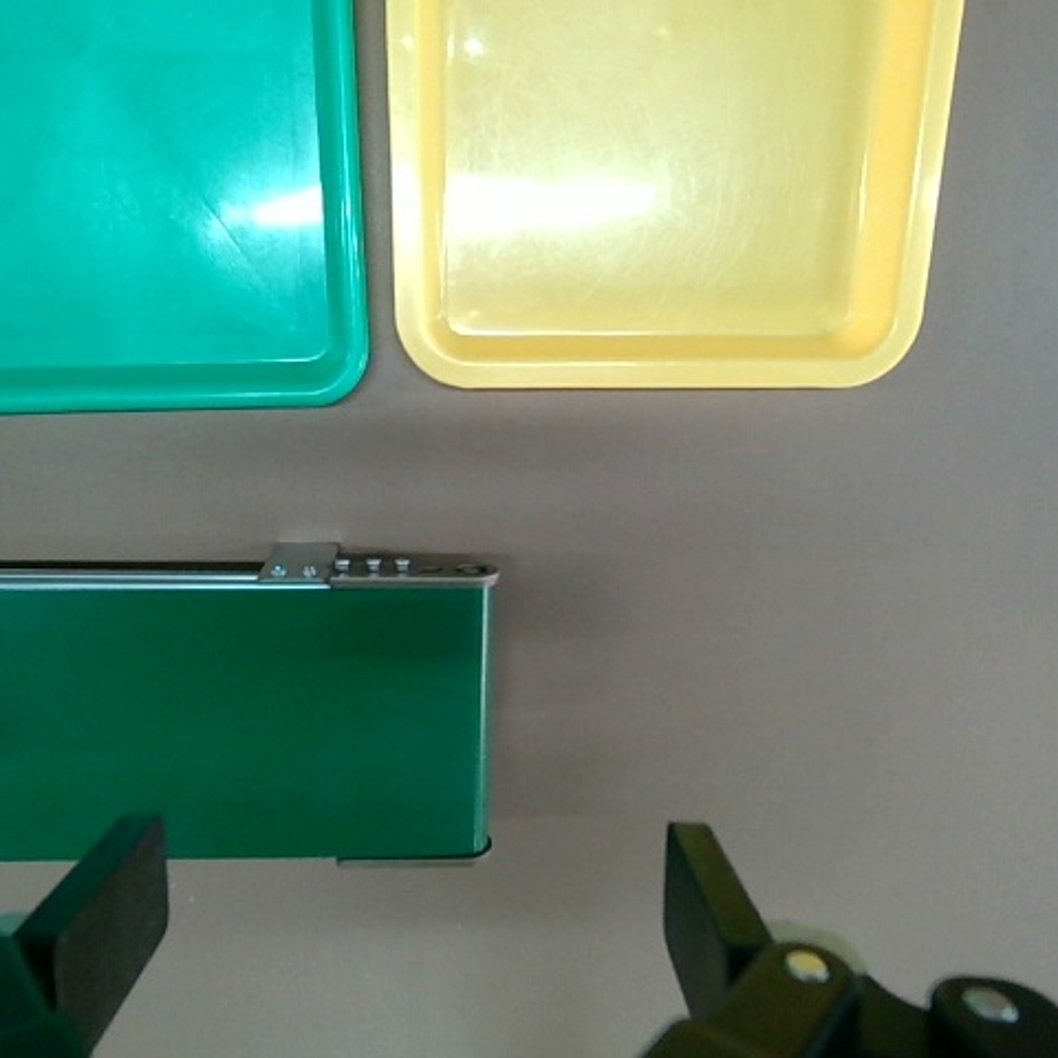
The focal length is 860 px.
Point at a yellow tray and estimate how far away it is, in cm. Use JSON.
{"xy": [657, 192], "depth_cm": 43.4}
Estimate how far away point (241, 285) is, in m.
0.435
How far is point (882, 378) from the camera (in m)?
0.462
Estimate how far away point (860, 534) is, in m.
0.485
